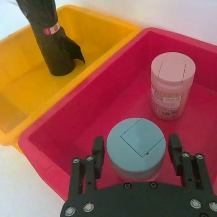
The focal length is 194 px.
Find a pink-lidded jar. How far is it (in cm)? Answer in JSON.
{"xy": [171, 85], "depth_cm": 20.7}
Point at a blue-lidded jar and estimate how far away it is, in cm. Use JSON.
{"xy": [134, 148], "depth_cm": 15.4}
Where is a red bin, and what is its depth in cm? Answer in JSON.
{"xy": [215, 129], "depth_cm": 24.8}
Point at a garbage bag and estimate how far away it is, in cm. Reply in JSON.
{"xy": [44, 26], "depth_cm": 26.5}
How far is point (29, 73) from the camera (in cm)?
34.7
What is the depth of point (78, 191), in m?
0.12
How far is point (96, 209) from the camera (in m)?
0.10
